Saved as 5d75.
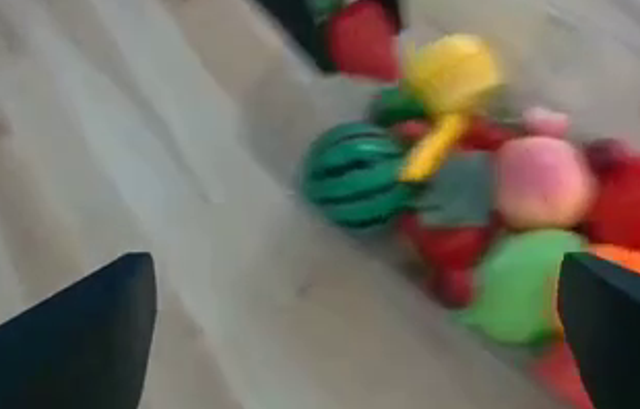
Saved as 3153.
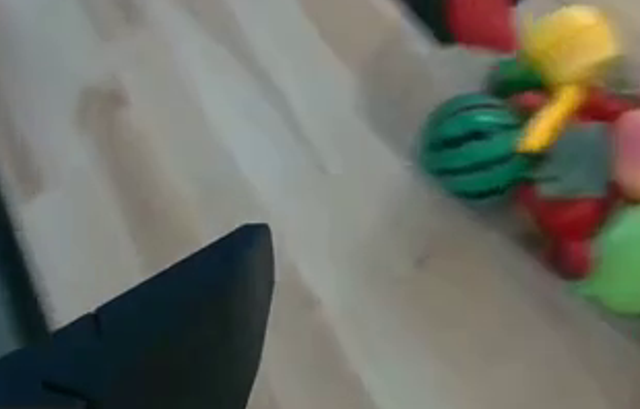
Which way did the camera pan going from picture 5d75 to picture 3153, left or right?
left
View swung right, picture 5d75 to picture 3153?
no
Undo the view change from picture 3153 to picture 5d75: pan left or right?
left
